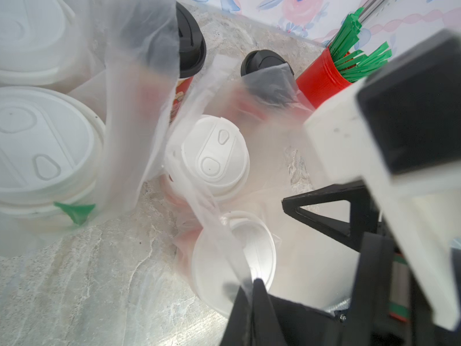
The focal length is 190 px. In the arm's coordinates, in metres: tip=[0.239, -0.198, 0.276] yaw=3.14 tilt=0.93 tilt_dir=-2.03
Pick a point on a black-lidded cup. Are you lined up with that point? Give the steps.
Black-lidded cup: at (187, 54)
Going straight down, the gripper lands at: (172, 260)
Gap right in the picture ≈ -0.036 m, ignoring height (the point only appears right of the landing spot because of the viewpoint)
Gap up in the picture ≈ 0.198 m
Picture right, in the arm's axes = (cos(yaw), sin(yaw)) = (cos(3.14), sin(3.14)) = (-1.000, 0.002)
Picture up, in the arm's axes = (-sin(yaw), cos(yaw)) = (-0.002, -1.000)
Move = gap right * picture right + gap up * picture up = -0.036 * (-1.000, 0.002) + 0.198 * (-0.002, -1.000) = (0.036, -0.198) m
Target = tip + move = (0.239, -0.198) + (0.036, -0.198) = (0.275, -0.396) m
Length of the move = sqrt(0.036^2 + (-0.198)^2) = 0.201 m
Lined up (within 0.02 m)? 0.201 >= 0.02, so no
